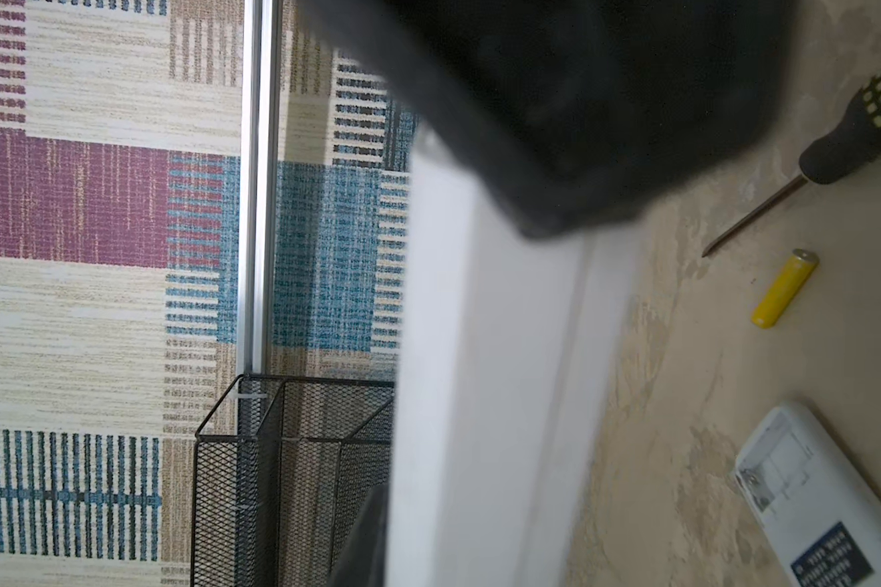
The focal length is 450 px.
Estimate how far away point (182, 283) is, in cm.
54.5
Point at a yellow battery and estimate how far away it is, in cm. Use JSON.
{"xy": [803, 261], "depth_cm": 21.3}
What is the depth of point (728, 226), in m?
0.279
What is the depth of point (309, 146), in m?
0.542
